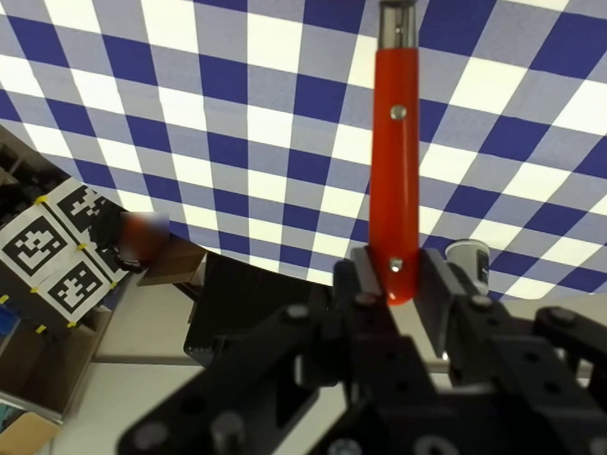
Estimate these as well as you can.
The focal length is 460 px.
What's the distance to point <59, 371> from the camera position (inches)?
91.1 in

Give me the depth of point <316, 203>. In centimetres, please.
50.7 cm

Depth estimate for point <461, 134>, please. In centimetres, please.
38.9 cm

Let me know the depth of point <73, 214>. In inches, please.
81.4 in

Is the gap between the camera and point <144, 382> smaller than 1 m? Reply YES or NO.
NO

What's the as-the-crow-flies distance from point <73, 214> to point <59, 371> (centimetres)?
83.3 cm

